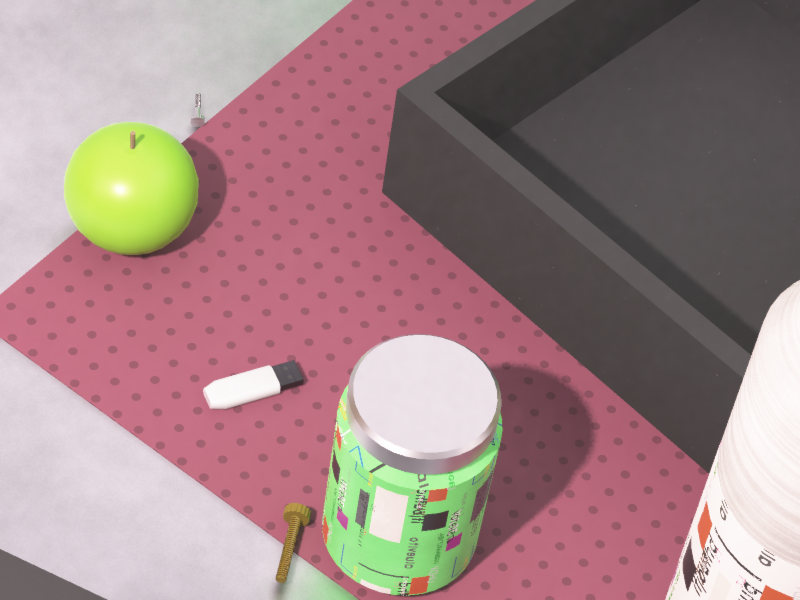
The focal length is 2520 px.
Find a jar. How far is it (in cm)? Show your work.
Location: (412, 464)
Edges: (332, 448), (491, 480)
Span in pixels = sqrt((491 - 332)**2 + (480 - 448)**2) = 162 px
True span ~ 6.8 cm
Depth = focal length * true span / span in pixels = 2520 * 6.8 / 162 = 105.8 cm
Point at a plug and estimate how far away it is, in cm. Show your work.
Location: (252, 385)
Edges: (206, 398), (299, 372)
Span in pixels = sqrt((299 - 206)**2 + (398 - 372)**2) = 97 px
True span ~ 4.6 cm
Depth = focal length * true span / span in pixels = 2520 * 4.6 / 97 = 119.5 cm
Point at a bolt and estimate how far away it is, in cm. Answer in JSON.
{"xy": [295, 521], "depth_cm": 111.4}
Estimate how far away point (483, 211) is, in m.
1.189
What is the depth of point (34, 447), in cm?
113.5
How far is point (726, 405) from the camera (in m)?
1.124
